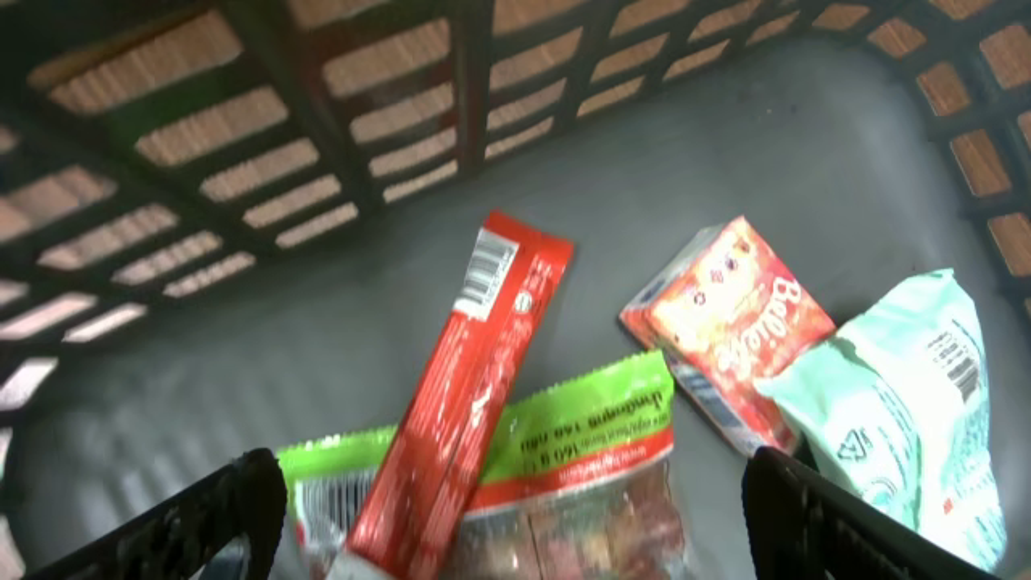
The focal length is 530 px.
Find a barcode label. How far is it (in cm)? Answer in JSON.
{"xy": [495, 250], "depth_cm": 18.0}
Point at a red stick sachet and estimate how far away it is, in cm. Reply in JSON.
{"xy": [424, 485], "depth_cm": 16.5}
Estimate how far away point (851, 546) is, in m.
0.066
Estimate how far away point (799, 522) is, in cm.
7.7
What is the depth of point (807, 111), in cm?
21.6
